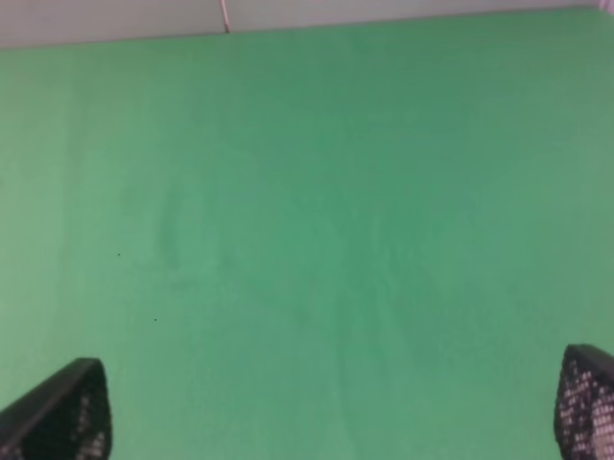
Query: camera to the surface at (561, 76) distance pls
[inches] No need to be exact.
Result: 23 in
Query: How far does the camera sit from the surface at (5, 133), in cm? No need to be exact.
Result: 56 cm
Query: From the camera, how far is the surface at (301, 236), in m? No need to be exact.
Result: 0.46 m
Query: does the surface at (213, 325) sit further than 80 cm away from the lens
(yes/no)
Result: No
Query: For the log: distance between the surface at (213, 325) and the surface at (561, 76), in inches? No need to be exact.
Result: 16 in
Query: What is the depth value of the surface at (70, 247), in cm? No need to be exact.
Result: 47 cm
